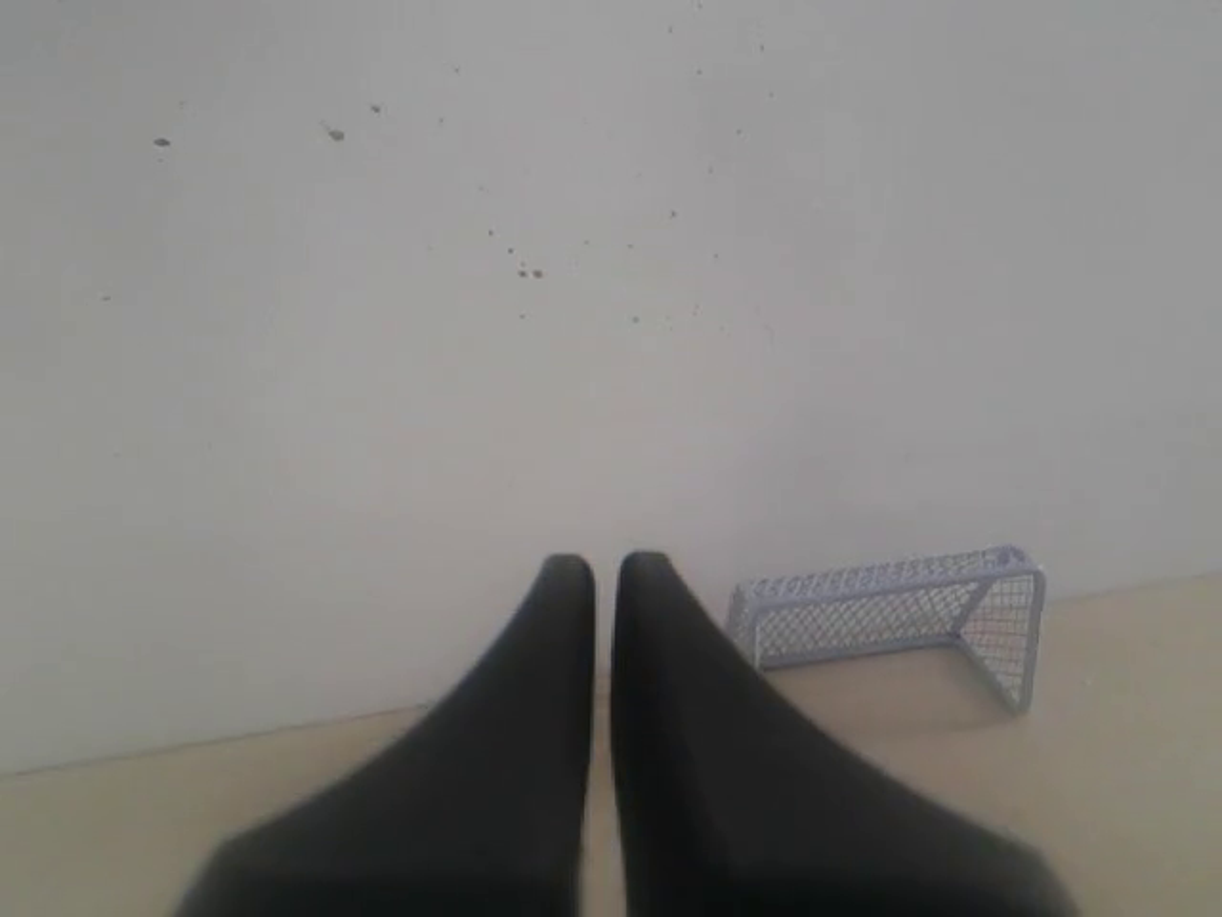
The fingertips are 39.4 centimeters off the table.
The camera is 47.1 centimeters above the table.
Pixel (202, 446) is 23.3 centimeters above the table.
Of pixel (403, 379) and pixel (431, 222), pixel (431, 222) is higher.
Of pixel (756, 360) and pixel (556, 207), pixel (556, 207) is higher.
